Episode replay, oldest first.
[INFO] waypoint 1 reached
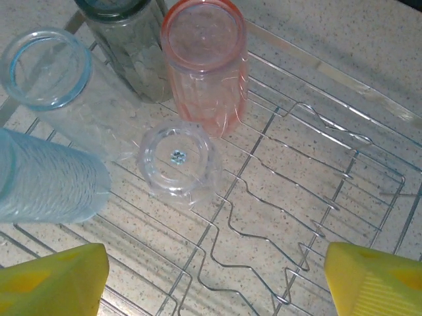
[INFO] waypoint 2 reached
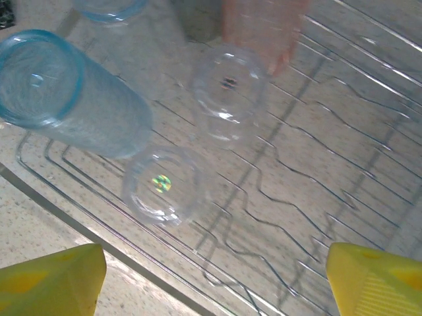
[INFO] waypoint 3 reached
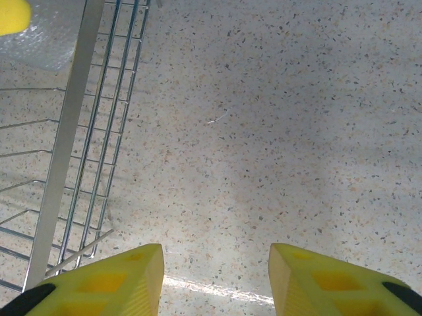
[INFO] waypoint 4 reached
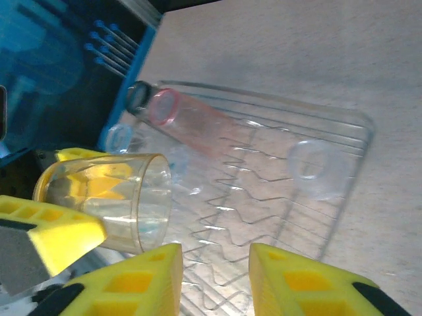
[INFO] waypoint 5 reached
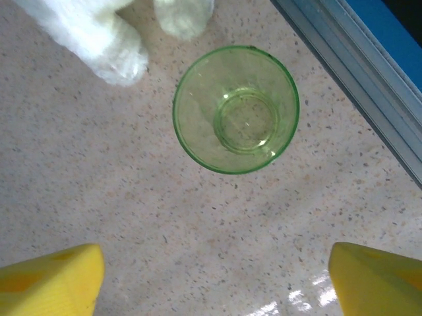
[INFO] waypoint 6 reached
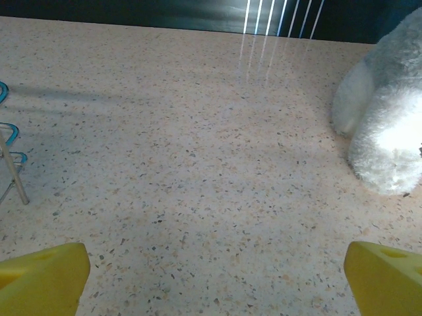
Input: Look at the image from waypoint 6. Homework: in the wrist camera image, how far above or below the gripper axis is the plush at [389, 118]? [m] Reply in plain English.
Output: In tool coordinates, the vertical delta from the gripper's pointing axis to the plush at [389, 118] is 0.016 m up.
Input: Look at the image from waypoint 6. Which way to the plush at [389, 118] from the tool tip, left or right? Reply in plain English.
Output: For alignment with the plush at [389, 118], the direction of travel is right.
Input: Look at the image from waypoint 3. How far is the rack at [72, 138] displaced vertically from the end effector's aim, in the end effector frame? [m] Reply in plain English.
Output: On the wrist cam picture, the rack at [72, 138] is away from where the fingers aim, vertically, by 0.015 m up.
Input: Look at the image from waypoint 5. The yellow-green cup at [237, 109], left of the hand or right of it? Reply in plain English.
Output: To line up with the yellow-green cup at [237, 109], the gripper must shift right.
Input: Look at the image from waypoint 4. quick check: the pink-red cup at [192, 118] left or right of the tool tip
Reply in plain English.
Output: With the gripper as reference, the pink-red cup at [192, 118] sits to the left.
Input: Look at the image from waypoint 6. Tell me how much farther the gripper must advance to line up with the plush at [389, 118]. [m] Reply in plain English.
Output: In the gripper's forward direction, the gap from the tips to the plush at [389, 118] measures 0.118 m.
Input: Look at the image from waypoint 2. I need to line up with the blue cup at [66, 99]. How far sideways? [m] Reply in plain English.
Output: The lateral move that lines the hand up with the blue cup at [66, 99] is 0.094 m left.
